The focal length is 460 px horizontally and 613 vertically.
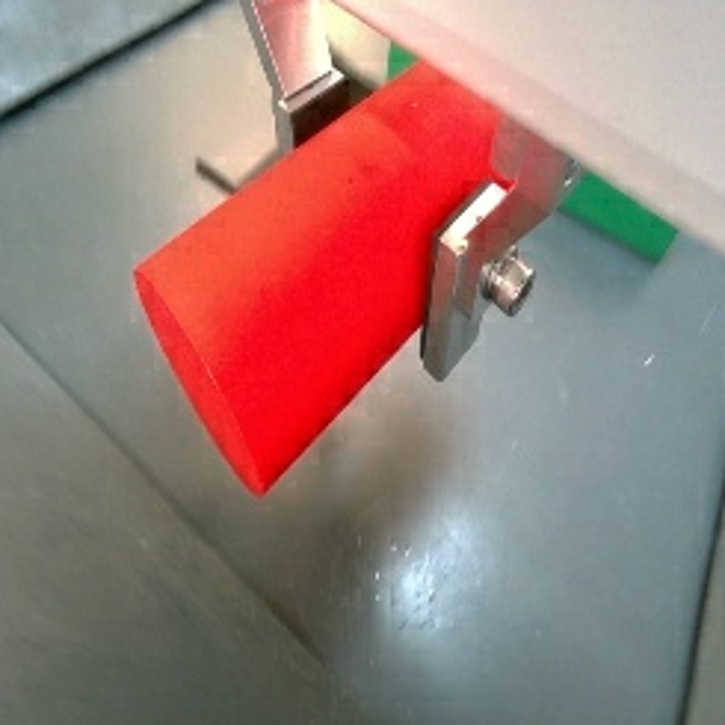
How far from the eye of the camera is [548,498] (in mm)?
241

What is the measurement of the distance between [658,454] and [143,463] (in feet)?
0.913

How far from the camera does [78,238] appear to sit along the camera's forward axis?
0.969 ft

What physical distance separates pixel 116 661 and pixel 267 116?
0.313 m

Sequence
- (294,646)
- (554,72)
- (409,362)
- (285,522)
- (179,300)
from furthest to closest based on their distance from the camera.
(409,362) > (285,522) > (294,646) > (179,300) > (554,72)

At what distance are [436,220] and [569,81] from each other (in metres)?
0.060

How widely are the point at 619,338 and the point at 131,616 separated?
291 mm

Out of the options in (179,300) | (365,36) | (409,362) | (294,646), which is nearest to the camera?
(179,300)

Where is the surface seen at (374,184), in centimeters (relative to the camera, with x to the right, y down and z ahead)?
(0.3, -3.3, 11.4)

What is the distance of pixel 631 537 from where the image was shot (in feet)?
0.769

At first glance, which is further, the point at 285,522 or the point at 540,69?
the point at 285,522

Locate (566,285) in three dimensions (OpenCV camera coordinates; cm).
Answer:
(13.8, -3.9, 31.2)

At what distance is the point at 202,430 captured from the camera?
0.797ft

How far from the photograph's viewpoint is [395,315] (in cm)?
12.1

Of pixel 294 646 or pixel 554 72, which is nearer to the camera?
pixel 554 72

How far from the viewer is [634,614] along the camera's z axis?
0.217 metres

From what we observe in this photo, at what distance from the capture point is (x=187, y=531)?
0.669ft

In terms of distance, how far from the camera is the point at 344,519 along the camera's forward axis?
0.747ft

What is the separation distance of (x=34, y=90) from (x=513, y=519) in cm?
40.7

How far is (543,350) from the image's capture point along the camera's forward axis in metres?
0.285

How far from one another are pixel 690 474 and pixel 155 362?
302 mm

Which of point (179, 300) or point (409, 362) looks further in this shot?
point (409, 362)

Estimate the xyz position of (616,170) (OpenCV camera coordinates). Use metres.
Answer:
(0.035, -0.020, 0.064)
